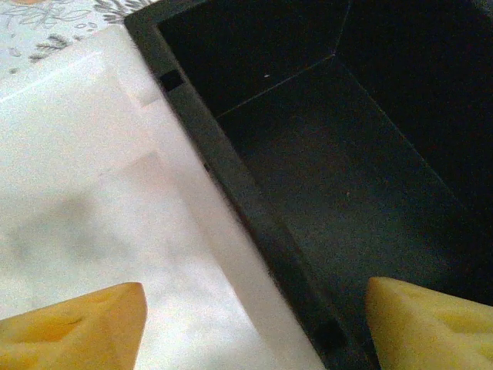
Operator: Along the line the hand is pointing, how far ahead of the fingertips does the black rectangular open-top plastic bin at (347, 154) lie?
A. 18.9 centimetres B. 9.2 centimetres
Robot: B
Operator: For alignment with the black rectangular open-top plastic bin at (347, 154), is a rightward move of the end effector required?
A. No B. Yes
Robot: B
